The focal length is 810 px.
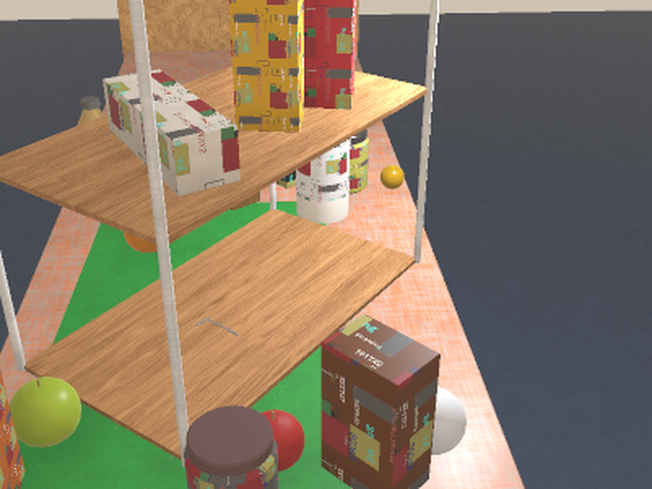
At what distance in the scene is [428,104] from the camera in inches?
42.97

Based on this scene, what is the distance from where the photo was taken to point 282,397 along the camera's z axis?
96.2cm

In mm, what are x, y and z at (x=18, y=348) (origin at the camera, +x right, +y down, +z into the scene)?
(-371, 126, 985)

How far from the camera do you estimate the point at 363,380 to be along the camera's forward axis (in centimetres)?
75.9

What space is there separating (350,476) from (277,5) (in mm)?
506

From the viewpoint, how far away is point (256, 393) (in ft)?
3.139

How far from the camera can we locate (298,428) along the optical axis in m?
0.848

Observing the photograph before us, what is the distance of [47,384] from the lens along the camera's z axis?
2.875 ft

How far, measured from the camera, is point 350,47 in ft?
3.191

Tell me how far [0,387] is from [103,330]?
27.3cm

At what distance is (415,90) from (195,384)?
47.6 centimetres

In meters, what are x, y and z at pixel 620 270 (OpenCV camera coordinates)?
(0.971, 0.086, 2.656)

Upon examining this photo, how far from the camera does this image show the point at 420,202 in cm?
116.8

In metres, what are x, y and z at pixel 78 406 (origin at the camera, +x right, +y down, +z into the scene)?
(-0.269, 0.177, 0.887)

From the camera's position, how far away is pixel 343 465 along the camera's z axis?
32.89 inches
